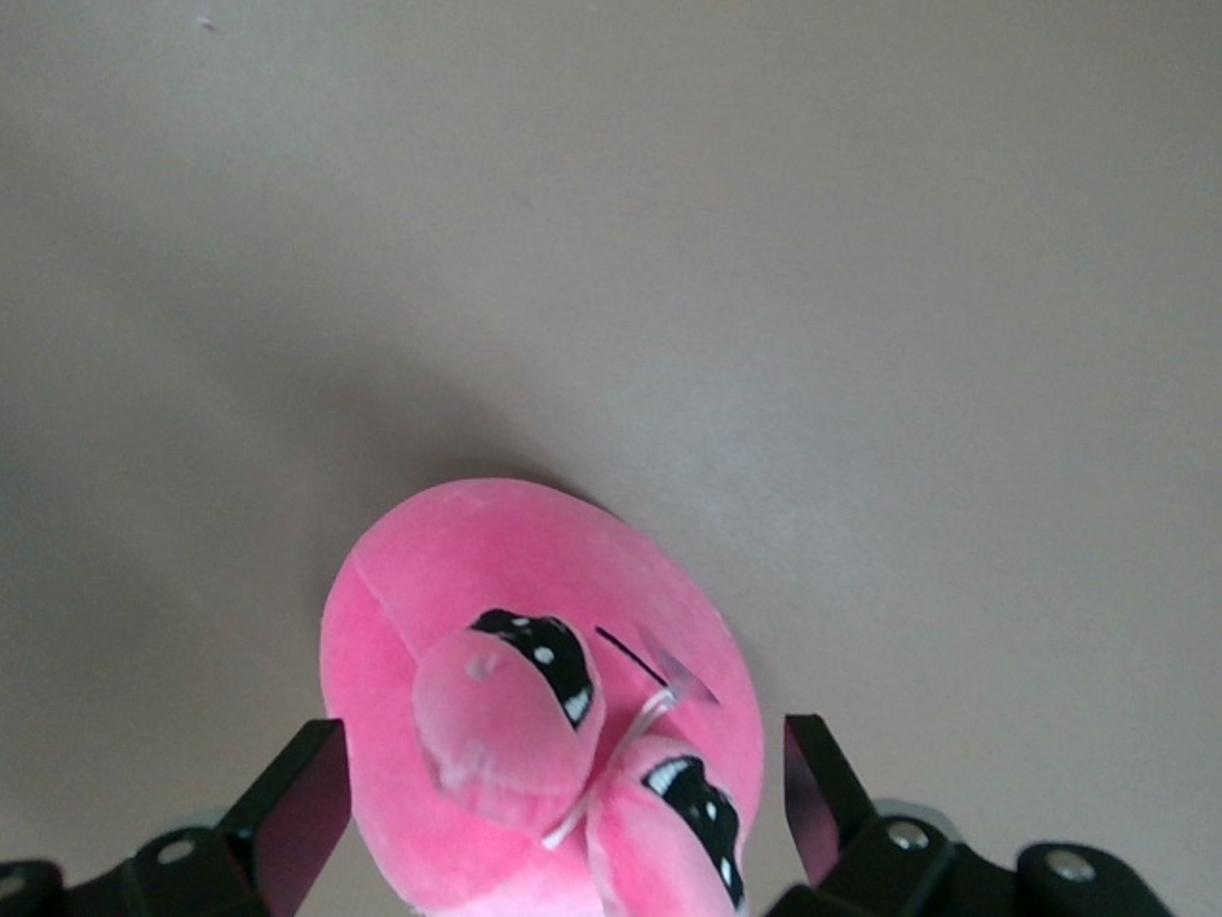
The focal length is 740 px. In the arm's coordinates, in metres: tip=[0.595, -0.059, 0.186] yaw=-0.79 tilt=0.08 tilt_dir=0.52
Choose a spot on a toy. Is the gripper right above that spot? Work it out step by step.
Toy: at (554, 671)
Spot straight below the gripper: (569, 703)
Offset right in the picture ≈ -0.004 m
Offset up in the picture ≈ 0.006 m
Picture right, in the arm's axes = (cos(yaw), sin(yaw)) = (cos(-0.79), sin(-0.79)) = (0.704, -0.710)
Picture up, in the arm's axes = (-sin(yaw), cos(yaw)) = (0.710, 0.704)
Move = offset right × picture right + offset up × picture up = -0.004 × (0.704, -0.710) + 0.006 × (0.710, 0.704) = (0.001, 0.007) m
New position = tip + move = (0.595, -0.059) + (0.001, 0.007) = (0.596, -0.052) m
Length of the move = √(0.001² + 0.007²) = 0.007 m
Lined up (within 0.02 m)? 0.007 < 0.02, so yes
